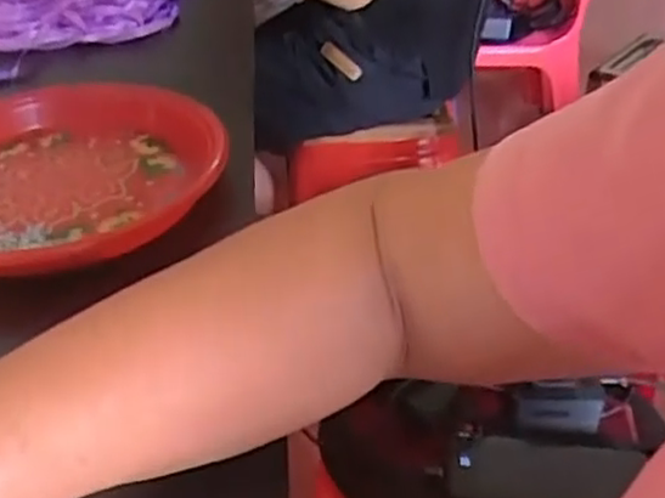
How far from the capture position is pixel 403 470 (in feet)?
2.327

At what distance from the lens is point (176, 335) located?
0.998ft

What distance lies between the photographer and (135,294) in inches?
12.70

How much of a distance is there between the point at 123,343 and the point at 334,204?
111 millimetres

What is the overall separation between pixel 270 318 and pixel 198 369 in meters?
0.033

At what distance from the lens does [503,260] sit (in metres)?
0.286

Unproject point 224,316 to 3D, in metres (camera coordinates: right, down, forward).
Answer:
(-0.041, 0.025, 0.311)

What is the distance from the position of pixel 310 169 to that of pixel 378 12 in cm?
26.3

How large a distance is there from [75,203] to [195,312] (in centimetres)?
25.8

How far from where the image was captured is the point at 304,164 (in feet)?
4.182

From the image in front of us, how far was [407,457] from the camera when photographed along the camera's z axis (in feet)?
2.392

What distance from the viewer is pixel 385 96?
1.219 meters

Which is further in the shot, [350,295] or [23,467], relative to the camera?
[350,295]

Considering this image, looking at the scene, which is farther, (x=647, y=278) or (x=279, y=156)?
(x=279, y=156)

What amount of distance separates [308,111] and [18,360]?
36.26 inches

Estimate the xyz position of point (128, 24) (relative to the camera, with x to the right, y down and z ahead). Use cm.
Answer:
(-20.1, -22.2, 79.8)

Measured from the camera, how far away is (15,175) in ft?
1.862

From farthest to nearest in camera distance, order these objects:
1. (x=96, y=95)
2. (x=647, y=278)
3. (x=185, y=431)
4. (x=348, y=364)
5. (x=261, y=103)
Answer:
1. (x=261, y=103)
2. (x=96, y=95)
3. (x=348, y=364)
4. (x=185, y=431)
5. (x=647, y=278)

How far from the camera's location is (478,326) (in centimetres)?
33.7

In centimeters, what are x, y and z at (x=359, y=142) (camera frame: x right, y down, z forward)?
(3.9, -16.2, 127.6)

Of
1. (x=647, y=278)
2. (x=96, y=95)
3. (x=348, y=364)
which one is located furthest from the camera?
(x=96, y=95)

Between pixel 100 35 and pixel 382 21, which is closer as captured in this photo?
pixel 100 35
